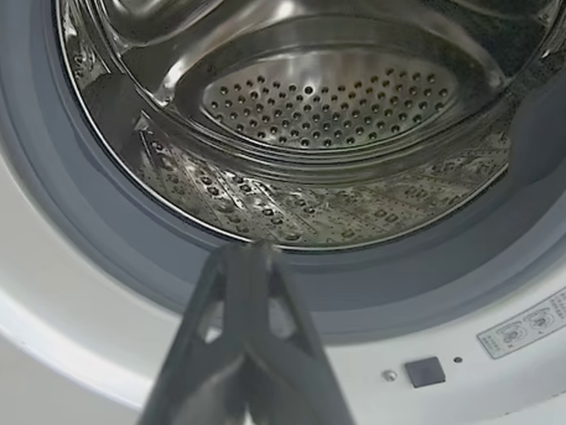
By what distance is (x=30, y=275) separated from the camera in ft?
1.28

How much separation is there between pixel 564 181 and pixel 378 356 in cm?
16.0

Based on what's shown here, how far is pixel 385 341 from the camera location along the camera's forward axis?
1.309ft

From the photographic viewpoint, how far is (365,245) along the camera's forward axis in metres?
0.43

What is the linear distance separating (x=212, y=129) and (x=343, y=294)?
16.00 inches

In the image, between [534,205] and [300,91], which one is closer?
[534,205]

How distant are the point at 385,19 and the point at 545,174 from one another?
0.37 meters

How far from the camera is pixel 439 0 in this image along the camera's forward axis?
652mm

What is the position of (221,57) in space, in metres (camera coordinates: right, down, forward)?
(-0.073, -0.177, 0.703)

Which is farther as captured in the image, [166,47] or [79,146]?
[166,47]

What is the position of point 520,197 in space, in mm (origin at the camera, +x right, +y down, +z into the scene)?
(140, -8, 369)

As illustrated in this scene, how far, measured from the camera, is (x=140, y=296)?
0.40 meters

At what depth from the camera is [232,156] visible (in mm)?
756

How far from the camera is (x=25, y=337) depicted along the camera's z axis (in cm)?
40.0

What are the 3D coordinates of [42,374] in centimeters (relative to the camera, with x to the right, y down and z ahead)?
(-16.6, 11.2, 41.1)

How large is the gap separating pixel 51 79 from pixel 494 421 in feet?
1.16

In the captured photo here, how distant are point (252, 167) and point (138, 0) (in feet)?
0.76

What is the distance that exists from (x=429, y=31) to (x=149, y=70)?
1.046ft

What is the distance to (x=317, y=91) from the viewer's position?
0.72 m

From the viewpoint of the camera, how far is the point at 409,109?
28.84 inches
